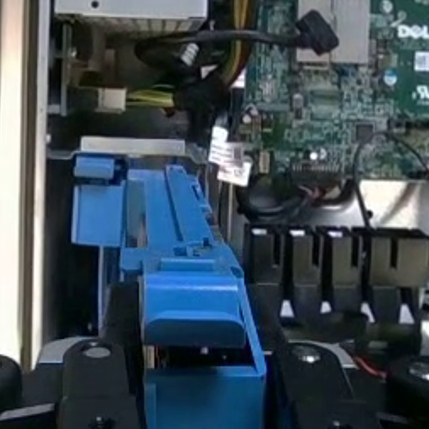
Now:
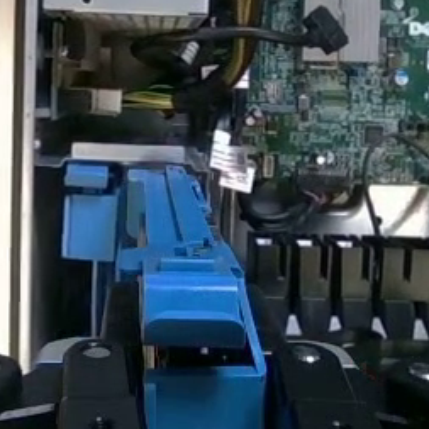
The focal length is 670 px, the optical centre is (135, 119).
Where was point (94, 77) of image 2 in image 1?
[99, 77]
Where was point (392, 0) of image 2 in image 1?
[381, 4]
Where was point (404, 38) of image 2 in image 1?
[393, 40]
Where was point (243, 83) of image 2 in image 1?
[240, 83]
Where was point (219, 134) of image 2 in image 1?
[217, 131]
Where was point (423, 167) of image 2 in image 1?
[410, 162]
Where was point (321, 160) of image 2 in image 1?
[314, 156]
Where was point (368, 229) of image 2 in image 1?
[359, 221]
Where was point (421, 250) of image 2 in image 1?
[406, 239]
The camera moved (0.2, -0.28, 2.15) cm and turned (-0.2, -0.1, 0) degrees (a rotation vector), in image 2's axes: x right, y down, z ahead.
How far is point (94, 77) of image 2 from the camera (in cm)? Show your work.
In image 1: (99, 77)
Lens distortion: small
With the camera's turn undone = (99, 77) rotated by (0.2, 0.1, 0) degrees = (100, 75)
Disparity in x = 100 − 94 = 6 px, too small to triangulate
Estimated depth ≈ 38.1 cm
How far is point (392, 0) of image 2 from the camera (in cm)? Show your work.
In image 1: (381, 4)
Lens distortion: small
With the camera's turn undone = (381, 4) rotated by (0.2, 0.1, 0) degrees = (382, 2)
Disparity in x = 382 − 392 = -10 px
Pixels from centre = 382 − 135 = 247 px
Depth = (focal length × move right − pixels from centre × move ahead) ÷ disparity = (670 × 0.2 − 247 × 2.15) ÷ (-10) = (134 − 531.05) ÷ (-10) = -397.05 ÷ (-10) = 39.7 cm
